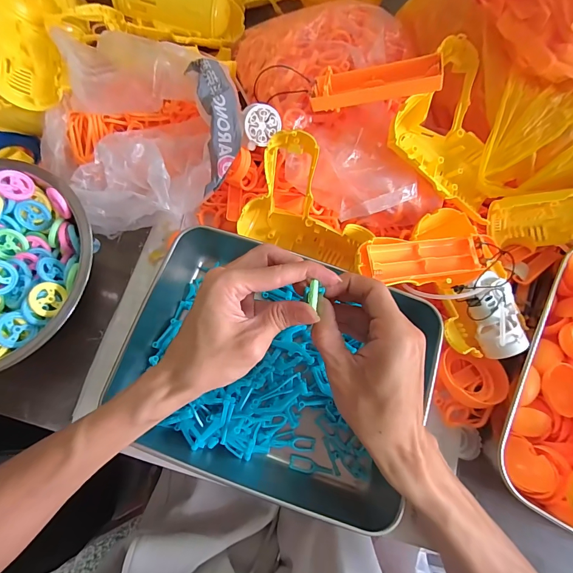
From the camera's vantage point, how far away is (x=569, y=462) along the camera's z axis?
28.5cm

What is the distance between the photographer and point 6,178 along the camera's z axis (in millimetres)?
303

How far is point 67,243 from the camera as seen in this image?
1.036ft

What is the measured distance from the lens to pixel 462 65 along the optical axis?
0.319 metres

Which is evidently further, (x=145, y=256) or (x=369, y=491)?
(x=145, y=256)

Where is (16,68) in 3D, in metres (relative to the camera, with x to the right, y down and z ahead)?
(-0.273, -0.219, 0.343)

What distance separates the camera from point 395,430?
0.226 m

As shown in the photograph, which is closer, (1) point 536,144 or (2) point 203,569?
(1) point 536,144

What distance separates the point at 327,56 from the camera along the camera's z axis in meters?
0.344

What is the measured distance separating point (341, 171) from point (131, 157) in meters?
0.196

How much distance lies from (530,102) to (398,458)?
306 mm

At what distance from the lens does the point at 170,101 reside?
0.345 m

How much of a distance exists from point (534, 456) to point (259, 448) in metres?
0.236

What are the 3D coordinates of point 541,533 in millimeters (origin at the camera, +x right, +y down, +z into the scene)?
(226, 219, 308)

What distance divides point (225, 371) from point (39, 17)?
44.0cm

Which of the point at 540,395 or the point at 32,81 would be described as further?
the point at 32,81

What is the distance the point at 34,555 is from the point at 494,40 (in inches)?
32.60

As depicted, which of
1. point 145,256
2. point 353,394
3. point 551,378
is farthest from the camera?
point 145,256

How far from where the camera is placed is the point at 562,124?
0.954ft

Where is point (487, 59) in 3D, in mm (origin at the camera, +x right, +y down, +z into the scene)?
(177, -201, 310)

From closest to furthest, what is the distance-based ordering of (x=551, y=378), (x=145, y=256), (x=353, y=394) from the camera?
(x=353, y=394) → (x=551, y=378) → (x=145, y=256)

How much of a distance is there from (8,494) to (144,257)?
8.54 inches

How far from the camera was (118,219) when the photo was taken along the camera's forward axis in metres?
0.345
